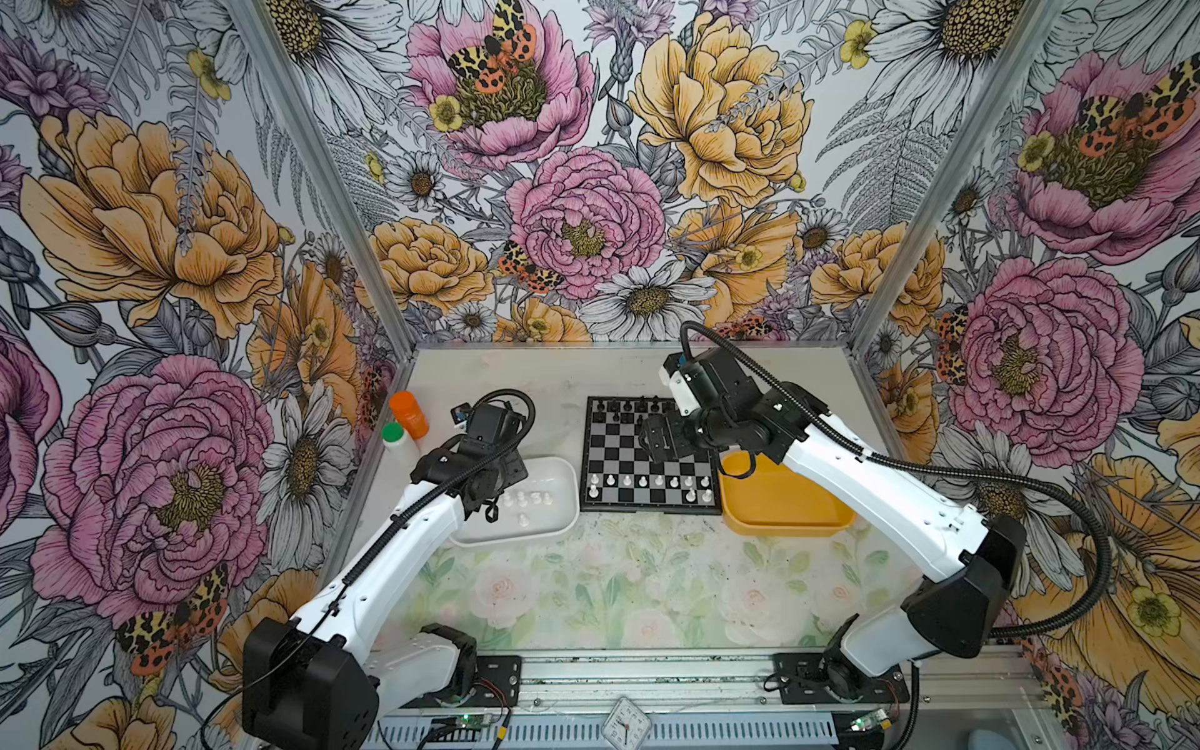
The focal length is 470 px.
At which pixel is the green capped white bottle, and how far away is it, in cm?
(397, 448), 95.2 cm
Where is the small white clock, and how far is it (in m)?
(625, 727), 0.695 m
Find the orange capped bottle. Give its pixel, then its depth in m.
(405, 405), 0.987 m
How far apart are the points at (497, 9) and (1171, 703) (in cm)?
132.2
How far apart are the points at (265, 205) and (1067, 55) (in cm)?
126.7
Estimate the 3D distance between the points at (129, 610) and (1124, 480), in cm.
125.6
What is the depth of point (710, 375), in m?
0.573
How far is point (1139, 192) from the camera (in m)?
0.615
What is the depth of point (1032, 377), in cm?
77.0
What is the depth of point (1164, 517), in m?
0.587
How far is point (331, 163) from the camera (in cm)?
91.6
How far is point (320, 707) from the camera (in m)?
0.388
